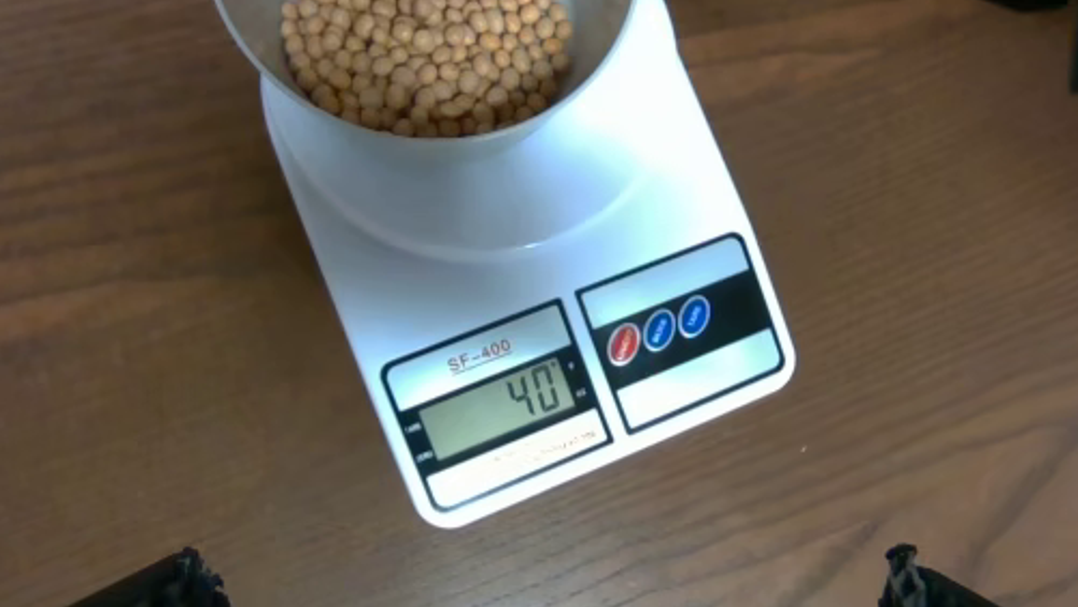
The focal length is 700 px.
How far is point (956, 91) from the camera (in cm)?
30.8
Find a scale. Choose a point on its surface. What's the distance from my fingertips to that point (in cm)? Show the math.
Where the fingertips would meet: at (550, 605), depth ≈ 9.5 cm
Scale: at (711, 186), depth ≈ 26.1 cm
Ahead = object depth - fingertip depth = 26.1 - 9.5 = 16.6 cm
Right of the fingertips ≈ 5.8 cm
Down from the fingertips ≈ -9.8 cm
Total distance = √(ahead² + right² + down²) = √(16.6² + 5.8² + (-9.8)²) = 20.1 cm
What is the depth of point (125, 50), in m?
0.259
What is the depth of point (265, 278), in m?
0.257
